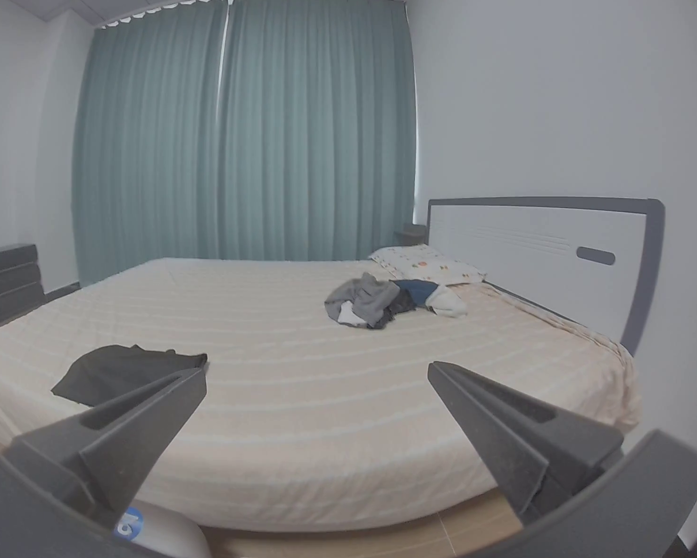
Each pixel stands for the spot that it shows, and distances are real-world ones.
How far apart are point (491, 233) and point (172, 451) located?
55.60 inches

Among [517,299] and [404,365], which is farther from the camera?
[517,299]

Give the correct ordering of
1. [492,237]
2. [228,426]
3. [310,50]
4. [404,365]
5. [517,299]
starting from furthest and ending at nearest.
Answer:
[310,50] > [492,237] > [517,299] > [404,365] > [228,426]

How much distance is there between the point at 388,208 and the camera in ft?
6.717

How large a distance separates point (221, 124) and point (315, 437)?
2129 mm

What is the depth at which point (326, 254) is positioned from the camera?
2014 millimetres

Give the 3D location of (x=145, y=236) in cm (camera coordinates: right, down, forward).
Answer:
(-175.6, -33.0, 166.0)

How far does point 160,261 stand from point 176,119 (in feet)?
4.018

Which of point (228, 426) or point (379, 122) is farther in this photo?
point (379, 122)

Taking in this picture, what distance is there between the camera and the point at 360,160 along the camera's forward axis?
186.5cm

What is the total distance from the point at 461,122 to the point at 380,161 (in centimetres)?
74.5

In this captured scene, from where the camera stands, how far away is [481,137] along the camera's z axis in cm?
116.0

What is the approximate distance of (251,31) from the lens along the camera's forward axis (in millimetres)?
1340

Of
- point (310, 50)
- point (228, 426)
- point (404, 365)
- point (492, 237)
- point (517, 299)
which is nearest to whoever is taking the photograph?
point (228, 426)

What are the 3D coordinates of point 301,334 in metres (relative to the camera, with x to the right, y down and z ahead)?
(-0.135, 0.165, 0.709)

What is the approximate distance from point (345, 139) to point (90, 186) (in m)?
2.448

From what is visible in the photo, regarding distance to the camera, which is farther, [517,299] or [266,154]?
[266,154]

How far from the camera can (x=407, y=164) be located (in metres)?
1.941

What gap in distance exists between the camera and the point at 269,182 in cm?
176.8

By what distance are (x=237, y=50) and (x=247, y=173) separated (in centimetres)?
113.1

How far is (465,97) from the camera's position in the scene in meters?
1.203

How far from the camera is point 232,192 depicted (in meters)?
1.729

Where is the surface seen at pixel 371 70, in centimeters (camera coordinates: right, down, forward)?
(25.8, -174.8, 164.6)
